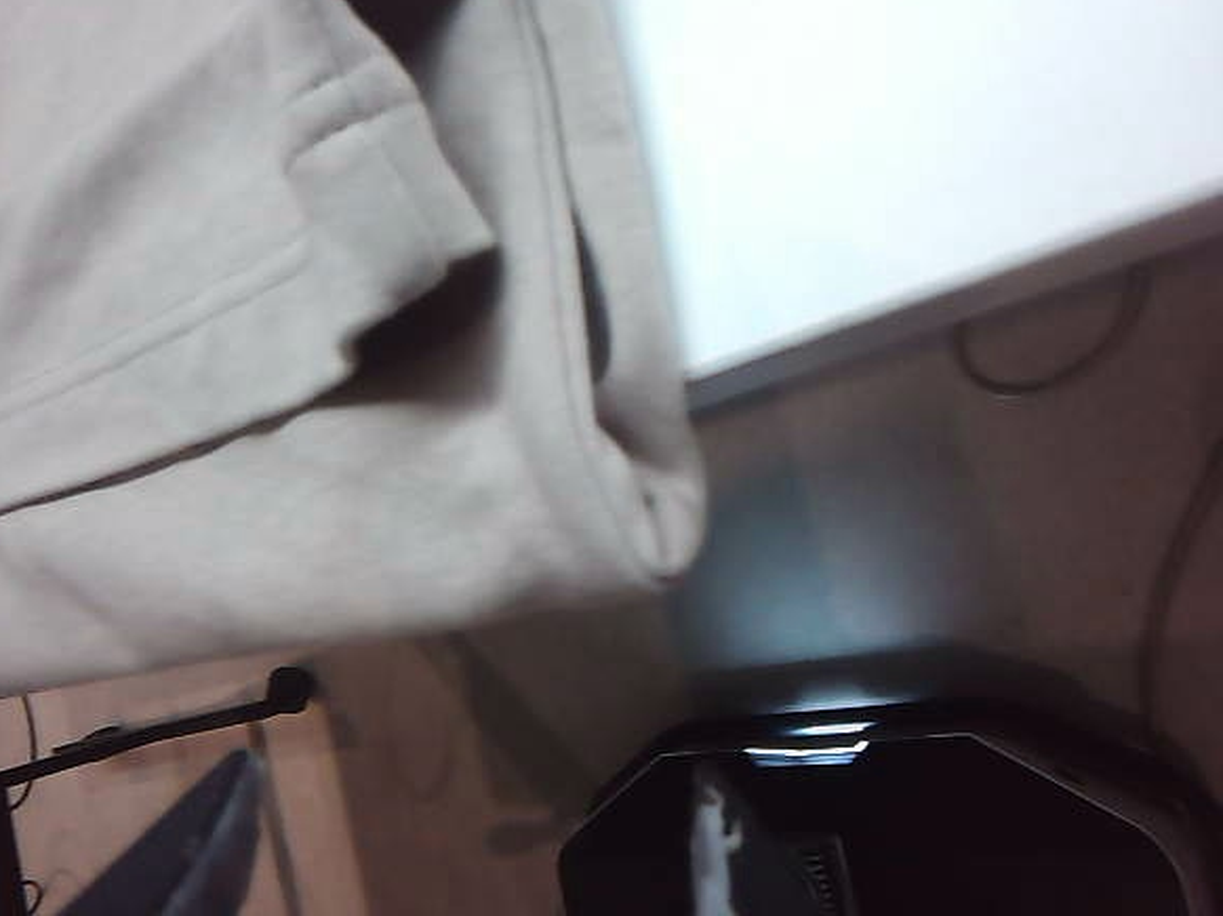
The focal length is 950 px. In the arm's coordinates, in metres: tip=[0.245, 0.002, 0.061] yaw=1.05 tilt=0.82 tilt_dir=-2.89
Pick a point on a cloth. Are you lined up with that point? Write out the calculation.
Cloth: at (281, 348)
Going straight down, the gripper lands at: (1199, 467)
Offset right in the picture ≈ -0.064 m
Offset up in the picture ≈ 0.046 m
Picture right, in the arm's axes = (cos(yaw), sin(yaw)) = (cos(1.05), sin(1.05)) = (0.498, 0.867)
Picture up, in the arm's axes = (-sin(yaw), cos(yaw)) = (-0.867, 0.498)
Move = offset right × picture right + offset up × picture up = -0.064 × (0.498, 0.867) + 0.046 × (-0.867, 0.498) = (-0.072, -0.033) m
Target = tip + move = (0.245, 0.002) + (-0.072, -0.033) = (0.173, -0.031) m
Distance to move = √((-0.072)² + (-0.033)²) = 0.079 m
Lined up (within 0.02 m)? 0.079 ≥ 0.02, so no
